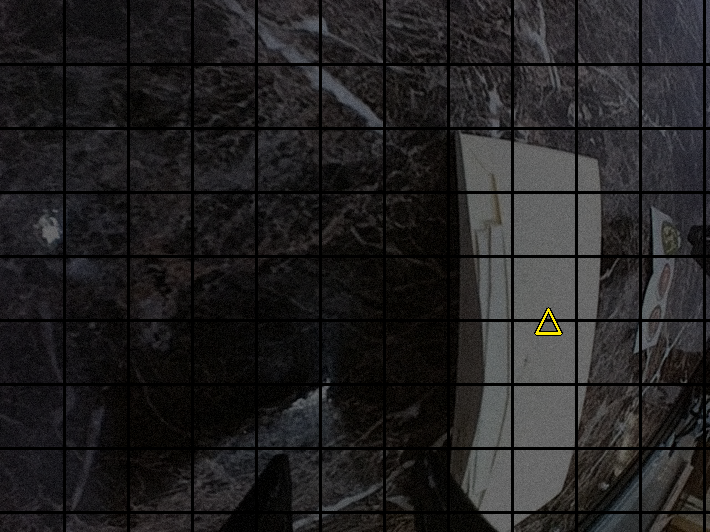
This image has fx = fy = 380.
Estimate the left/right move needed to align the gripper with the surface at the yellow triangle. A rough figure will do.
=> right by 95 millimeters
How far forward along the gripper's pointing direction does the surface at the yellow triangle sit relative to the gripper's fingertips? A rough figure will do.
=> about 78 millimeters
